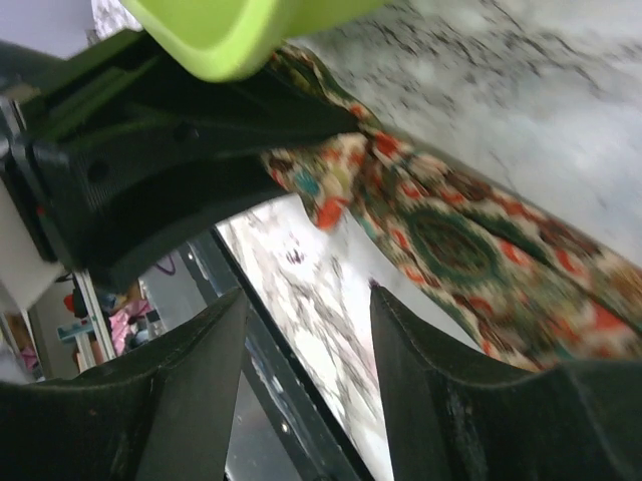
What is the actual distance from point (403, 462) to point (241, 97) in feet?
0.469

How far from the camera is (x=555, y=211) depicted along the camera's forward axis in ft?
0.410

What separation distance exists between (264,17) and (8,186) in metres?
0.102

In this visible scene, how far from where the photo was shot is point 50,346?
217.1 cm

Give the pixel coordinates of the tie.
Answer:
[471,241]

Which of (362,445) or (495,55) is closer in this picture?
(495,55)

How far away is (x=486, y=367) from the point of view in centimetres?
7.3

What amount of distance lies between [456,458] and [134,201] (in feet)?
0.490

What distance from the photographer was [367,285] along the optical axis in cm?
21.8

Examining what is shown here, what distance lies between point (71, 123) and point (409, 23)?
4.89 inches

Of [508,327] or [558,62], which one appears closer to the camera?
[558,62]

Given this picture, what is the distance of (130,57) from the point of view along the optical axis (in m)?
0.156

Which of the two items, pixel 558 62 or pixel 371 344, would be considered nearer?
pixel 558 62

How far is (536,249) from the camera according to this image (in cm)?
12.7

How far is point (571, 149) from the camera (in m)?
0.116

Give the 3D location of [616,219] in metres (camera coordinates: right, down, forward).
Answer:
(0.084, -0.006, 0.112)

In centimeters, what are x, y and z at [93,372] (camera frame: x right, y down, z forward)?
(-4.3, 2.4, 7.3)

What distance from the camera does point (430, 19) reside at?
0.464ft
